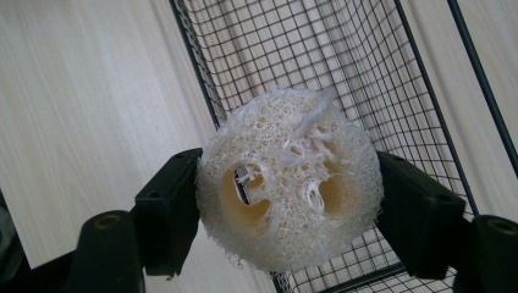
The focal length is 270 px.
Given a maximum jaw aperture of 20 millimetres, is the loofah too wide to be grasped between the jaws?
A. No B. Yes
B.
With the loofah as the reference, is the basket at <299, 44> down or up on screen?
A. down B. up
B.
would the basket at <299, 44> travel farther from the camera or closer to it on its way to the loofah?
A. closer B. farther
A.
